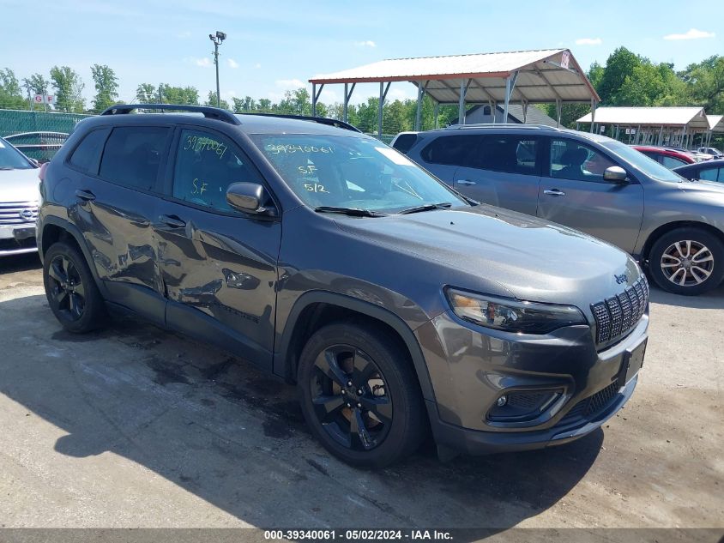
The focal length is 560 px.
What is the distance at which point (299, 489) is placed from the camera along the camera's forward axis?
2.76 metres

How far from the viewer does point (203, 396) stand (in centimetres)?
369

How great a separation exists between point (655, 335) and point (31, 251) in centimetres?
671

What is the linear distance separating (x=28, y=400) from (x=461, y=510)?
278 cm

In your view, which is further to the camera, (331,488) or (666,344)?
(666,344)

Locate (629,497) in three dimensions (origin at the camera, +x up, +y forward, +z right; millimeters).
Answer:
(-1132, 2810, 1340)

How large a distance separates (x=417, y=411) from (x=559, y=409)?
2.08ft

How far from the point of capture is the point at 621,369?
8.94 feet

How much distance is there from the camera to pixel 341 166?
142 inches

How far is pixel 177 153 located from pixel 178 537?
7.90 feet

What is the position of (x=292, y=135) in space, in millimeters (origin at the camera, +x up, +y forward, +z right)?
(890, 3655, -450)

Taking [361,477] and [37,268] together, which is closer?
[361,477]

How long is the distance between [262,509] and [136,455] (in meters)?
0.86

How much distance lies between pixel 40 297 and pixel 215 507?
4160 mm

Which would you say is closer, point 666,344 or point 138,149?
point 138,149

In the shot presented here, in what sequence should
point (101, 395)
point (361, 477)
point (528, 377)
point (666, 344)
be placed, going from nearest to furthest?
point (528, 377) → point (361, 477) → point (101, 395) → point (666, 344)

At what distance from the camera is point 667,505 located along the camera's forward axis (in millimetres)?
2761

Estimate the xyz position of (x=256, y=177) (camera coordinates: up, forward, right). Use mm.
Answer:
(548, 3284, -616)

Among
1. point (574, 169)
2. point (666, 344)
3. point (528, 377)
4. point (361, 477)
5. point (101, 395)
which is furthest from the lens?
point (574, 169)

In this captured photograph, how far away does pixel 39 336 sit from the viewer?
4647mm

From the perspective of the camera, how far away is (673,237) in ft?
21.0

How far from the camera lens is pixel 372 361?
2.71 m
